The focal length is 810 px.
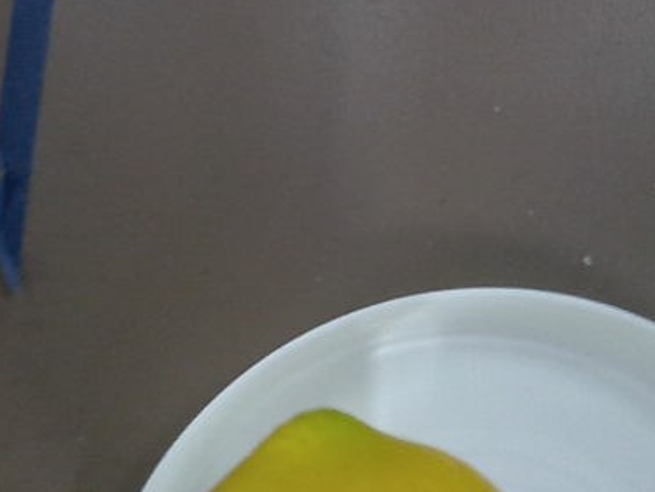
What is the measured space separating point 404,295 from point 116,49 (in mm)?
95

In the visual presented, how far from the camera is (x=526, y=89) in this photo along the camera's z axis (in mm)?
211

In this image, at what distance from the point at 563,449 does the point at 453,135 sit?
8.3 centimetres

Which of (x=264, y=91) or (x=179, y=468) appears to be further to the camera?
(x=264, y=91)

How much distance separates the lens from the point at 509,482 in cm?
20.1

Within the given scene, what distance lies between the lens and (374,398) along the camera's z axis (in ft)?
0.651

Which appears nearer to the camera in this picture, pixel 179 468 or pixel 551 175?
pixel 179 468

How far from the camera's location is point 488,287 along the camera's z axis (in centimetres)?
20.8

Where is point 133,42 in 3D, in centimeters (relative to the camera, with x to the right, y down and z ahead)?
(-4.9, -5.1, 20.2)

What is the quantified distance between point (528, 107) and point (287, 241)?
7.1cm

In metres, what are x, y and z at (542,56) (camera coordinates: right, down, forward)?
(0.055, -0.049, 0.212)

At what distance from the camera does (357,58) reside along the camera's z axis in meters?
0.207

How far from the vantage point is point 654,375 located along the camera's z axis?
0.648 feet

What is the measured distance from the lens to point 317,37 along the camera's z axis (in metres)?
0.207

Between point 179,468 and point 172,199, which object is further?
point 172,199

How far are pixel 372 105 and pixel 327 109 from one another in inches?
0.46

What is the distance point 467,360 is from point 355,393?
29 mm

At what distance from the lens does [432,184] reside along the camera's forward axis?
0.682 feet

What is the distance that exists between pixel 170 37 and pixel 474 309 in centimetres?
10.1

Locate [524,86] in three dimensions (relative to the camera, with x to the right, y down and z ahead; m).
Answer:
(0.051, -0.041, 0.211)

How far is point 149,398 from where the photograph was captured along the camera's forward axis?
0.200m
